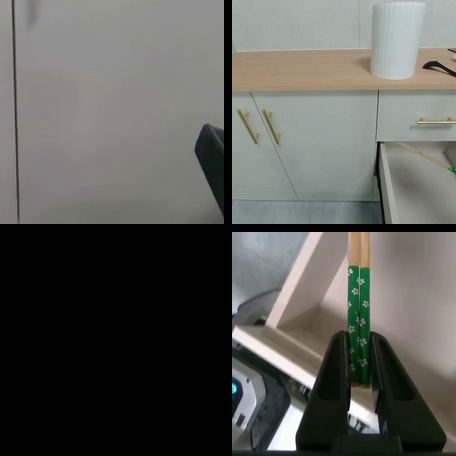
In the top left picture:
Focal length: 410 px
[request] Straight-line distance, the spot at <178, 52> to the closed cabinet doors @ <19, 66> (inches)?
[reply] 7.7
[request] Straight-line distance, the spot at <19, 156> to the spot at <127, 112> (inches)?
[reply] 6.8
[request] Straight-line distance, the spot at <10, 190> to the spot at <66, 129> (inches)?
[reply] 6.1
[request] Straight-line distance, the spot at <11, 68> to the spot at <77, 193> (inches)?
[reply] 10.0
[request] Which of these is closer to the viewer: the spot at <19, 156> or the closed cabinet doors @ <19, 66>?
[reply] closed cabinet doors @ <19, 66>
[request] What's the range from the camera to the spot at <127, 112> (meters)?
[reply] 0.581
